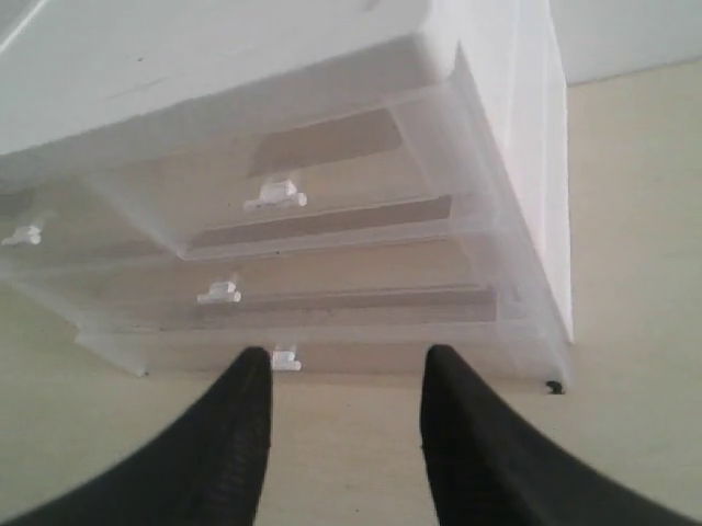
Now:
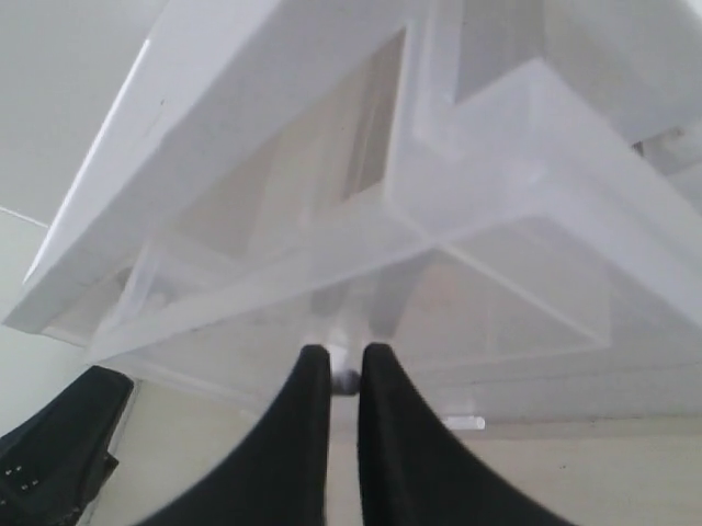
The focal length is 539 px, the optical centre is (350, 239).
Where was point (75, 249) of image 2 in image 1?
[26, 154]
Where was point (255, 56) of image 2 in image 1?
[274, 87]
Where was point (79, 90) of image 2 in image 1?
out of view
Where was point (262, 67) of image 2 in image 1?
[275, 94]
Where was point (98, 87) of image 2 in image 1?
out of view
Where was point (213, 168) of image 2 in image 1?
[202, 134]
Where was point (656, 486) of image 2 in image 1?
[404, 421]
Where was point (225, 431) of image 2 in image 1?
[28, 361]
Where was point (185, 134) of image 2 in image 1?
[197, 109]
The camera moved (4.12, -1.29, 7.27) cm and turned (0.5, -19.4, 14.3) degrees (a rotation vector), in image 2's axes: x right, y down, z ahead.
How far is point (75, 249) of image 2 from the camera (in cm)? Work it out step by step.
In image 1: (26, 154)
Lens distortion: small
Corrected for the turn = (26, 154) rotated by (-0.5, 19.4, -14.3) degrees = (229, 220)
Disparity in x = 229 - 75 = 154 px
Pixels from centre = 229 - 350 = -121 px
Depth = (focal length * move right - pixels from centre * move ahead) / disparity = (539 * 4.12 - (-121) * 7.27) / 154 = (2220.68 - (-879.67)) / 154 = 3100.35 / 154 = 20.1 cm
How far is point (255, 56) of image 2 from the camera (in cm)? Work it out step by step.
In image 1: (274, 87)
Lens distortion: small
Corrected for the turn = (274, 87) rotated by (-0.5, 19.4, -14.3) degrees = (421, 93)
Disparity in x = 421 - 255 = 166 px
Pixels from centre = 421 - 350 = 71 px
Depth = (focal length * move right - pixels from centre * move ahead) / disparity = (539 * 4.12 - 71 * 7.27) / 166 = (2220.68 - 516.17) / 166 = 1704.51 / 166 = 10.3 cm
